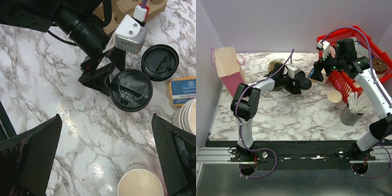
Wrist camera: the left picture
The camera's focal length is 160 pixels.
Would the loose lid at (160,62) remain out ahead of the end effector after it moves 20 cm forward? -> yes
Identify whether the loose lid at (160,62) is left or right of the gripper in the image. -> right
